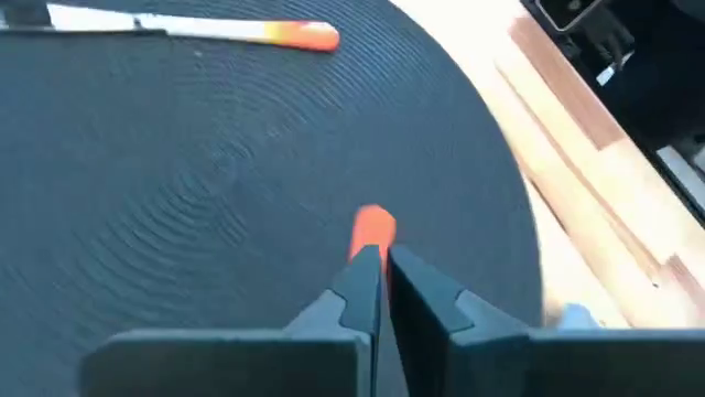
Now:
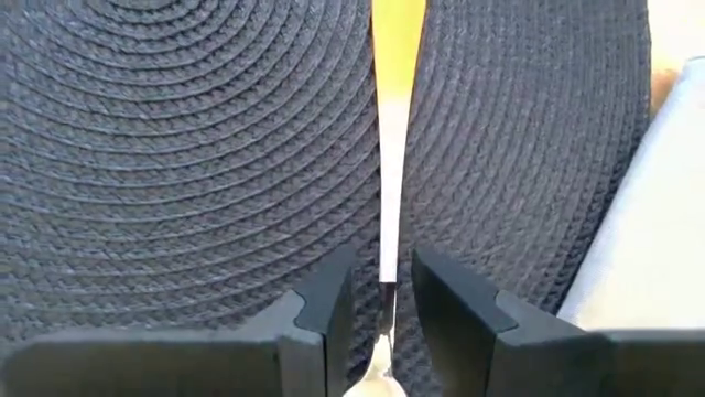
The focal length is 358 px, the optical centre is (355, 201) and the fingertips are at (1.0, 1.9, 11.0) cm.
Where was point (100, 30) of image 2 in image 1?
[170, 216]
